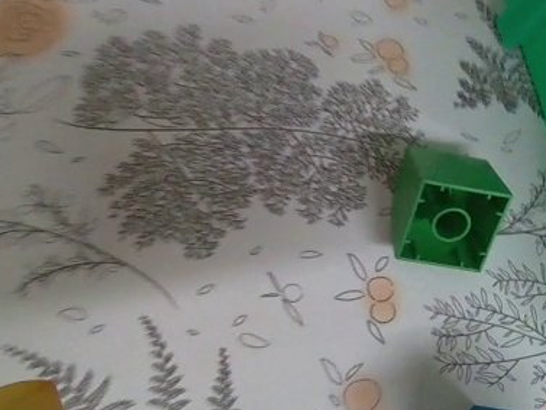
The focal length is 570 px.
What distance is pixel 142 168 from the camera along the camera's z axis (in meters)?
0.20

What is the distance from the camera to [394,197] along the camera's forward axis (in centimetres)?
20.7

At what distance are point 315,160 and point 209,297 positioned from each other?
0.06 m

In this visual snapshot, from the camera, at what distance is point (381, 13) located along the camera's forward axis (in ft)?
0.76

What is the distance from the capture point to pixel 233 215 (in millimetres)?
202

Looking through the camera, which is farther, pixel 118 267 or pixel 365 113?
pixel 365 113

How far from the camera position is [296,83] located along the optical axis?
218 millimetres

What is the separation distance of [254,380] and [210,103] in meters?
0.10

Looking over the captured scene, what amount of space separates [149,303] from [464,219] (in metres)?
0.11

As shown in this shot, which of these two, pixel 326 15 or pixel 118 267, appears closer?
pixel 118 267

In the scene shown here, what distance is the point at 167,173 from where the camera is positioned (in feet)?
0.67

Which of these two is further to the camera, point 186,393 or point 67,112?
point 67,112

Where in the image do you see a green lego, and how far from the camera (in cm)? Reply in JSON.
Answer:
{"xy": [449, 207], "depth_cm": 18.6}

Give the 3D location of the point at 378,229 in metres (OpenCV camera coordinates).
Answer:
(0.039, 0.009, 0.206)

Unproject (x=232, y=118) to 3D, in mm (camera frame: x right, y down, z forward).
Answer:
(-15, -33, 212)

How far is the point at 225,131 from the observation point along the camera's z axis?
21.0 centimetres

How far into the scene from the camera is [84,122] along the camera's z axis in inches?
8.10

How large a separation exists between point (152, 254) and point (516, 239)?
0.13 meters
